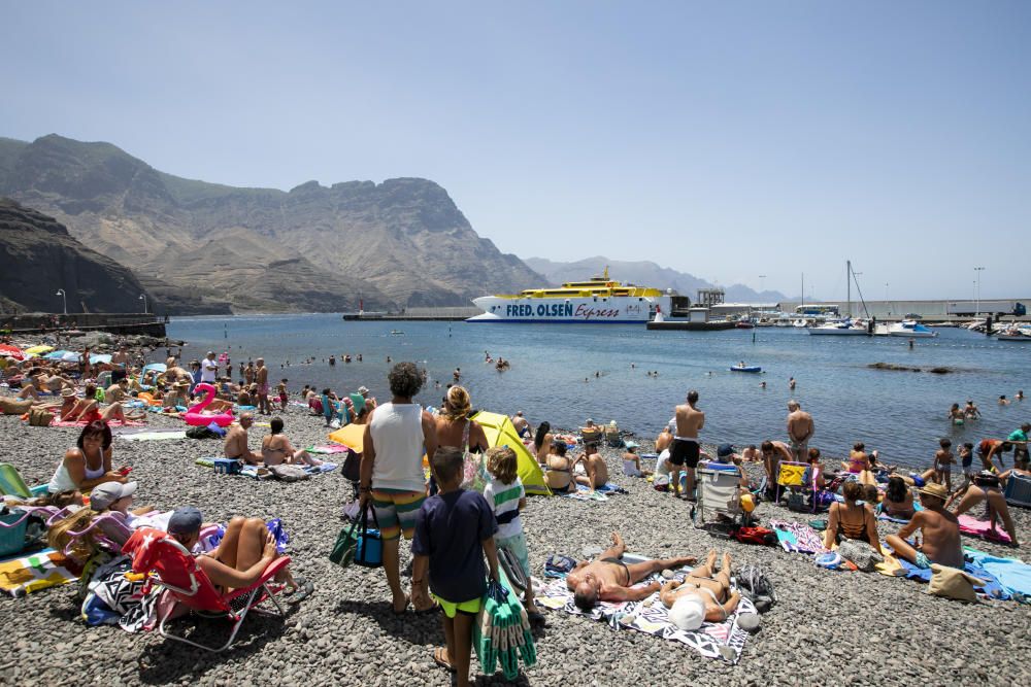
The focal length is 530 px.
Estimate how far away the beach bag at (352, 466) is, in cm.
680.5
